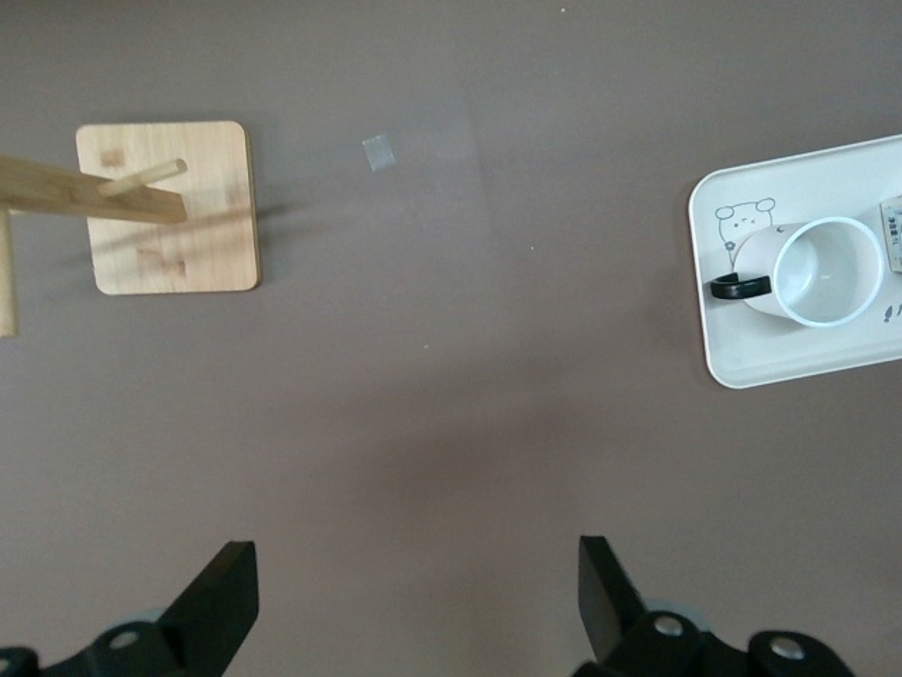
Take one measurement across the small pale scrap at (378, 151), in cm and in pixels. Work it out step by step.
Physical size ~ 3.2 cm
Edge pixels: (374, 137), (384, 169)
Apparent size = sqrt((384 - 374)**2 + (169 - 137)**2) = 34 px
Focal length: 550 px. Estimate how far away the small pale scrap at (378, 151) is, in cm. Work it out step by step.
Depth = focal length * physical size / apparent size = 550 * 3.2 / 34 = 51.8 cm
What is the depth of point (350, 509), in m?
0.582
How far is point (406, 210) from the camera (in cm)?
53.4
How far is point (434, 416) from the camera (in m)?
0.567
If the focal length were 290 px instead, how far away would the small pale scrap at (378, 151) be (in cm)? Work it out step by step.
Depth = focal length * physical size / apparent size = 290 * 3.2 / 34 = 27.3 cm
